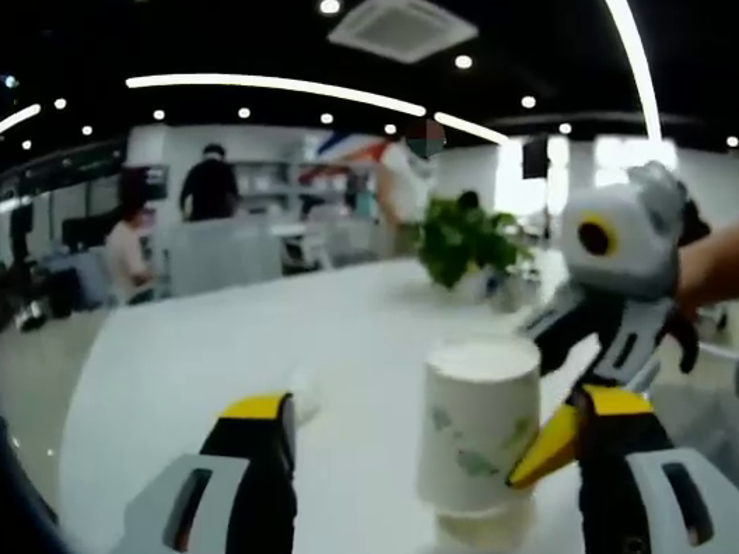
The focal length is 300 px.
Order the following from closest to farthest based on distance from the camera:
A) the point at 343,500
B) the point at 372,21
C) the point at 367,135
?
the point at 343,500, the point at 372,21, the point at 367,135

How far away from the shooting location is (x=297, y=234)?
114.28 inches

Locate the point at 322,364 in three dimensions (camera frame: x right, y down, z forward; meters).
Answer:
(-0.095, 0.168, 0.560)

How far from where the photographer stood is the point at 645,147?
305.5 centimetres

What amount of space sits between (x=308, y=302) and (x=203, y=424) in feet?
1.854

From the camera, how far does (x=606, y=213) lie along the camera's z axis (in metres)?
0.124

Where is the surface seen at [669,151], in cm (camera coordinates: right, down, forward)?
(486.9, -213.4, 269.7)

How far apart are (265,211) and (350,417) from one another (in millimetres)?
4974

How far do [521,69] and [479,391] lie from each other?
4251 millimetres

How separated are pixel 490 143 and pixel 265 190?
181.24 inches

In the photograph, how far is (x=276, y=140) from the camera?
484.9 cm

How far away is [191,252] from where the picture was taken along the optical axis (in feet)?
3.239

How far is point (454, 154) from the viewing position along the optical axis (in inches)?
246.70

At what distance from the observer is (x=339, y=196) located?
5627 mm

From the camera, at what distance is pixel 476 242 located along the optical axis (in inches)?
29.45

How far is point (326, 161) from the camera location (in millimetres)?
5463

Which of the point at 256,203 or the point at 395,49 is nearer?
the point at 395,49

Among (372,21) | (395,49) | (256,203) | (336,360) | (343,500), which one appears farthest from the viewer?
(256,203)

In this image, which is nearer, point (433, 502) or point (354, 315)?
point (433, 502)

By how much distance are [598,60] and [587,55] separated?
0.608ft

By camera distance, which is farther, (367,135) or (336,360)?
(367,135)

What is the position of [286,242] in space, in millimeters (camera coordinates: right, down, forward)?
(-843, -332, 2903)

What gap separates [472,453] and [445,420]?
0.066 feet
